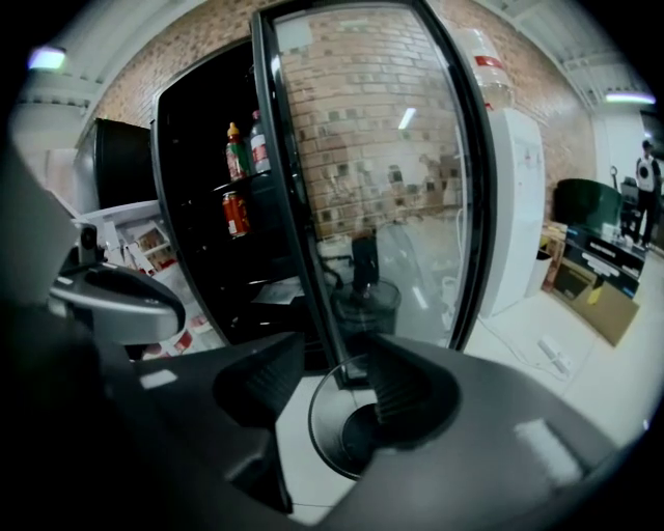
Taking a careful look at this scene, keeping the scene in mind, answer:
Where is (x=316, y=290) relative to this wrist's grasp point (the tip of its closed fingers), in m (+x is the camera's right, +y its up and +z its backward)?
(-0.025, -0.003, -0.187)

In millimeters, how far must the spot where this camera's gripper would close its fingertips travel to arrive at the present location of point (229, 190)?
444

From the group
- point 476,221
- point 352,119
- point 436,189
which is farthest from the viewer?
point 436,189

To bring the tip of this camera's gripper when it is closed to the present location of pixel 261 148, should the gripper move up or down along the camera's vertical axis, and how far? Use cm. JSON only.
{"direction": "up", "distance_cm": 32.3}

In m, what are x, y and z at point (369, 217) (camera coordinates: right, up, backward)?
(0.165, 0.203, -0.696)

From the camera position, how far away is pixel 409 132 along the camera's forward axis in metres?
0.548

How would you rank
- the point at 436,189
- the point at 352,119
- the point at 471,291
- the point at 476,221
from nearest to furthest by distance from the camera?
1. the point at 476,221
2. the point at 471,291
3. the point at 352,119
4. the point at 436,189

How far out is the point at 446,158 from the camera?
23.00 inches

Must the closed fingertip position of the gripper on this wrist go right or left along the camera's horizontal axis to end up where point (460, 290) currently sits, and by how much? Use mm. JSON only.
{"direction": "right", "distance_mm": 291}

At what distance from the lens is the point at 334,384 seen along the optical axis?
1.525 feet

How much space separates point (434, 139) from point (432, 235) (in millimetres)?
471

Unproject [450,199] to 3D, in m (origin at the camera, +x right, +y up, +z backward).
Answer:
(0.592, 0.313, -0.658)

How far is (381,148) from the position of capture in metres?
0.582

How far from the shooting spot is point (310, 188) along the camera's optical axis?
2.095 ft

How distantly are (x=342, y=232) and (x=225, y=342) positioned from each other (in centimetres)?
64.2

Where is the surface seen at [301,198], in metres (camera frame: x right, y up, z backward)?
(-0.052, 0.101, -0.239)

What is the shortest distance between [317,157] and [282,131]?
18.12 inches

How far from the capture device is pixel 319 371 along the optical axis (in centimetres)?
48.3

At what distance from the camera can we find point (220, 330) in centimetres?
41.1

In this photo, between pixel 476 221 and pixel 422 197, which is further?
pixel 422 197

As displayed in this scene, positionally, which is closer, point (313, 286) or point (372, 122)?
point (313, 286)

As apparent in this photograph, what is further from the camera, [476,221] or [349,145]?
[349,145]

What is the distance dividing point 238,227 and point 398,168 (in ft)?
2.225

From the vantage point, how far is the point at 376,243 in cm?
56.7

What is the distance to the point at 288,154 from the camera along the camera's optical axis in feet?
0.695

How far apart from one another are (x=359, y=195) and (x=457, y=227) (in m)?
0.536
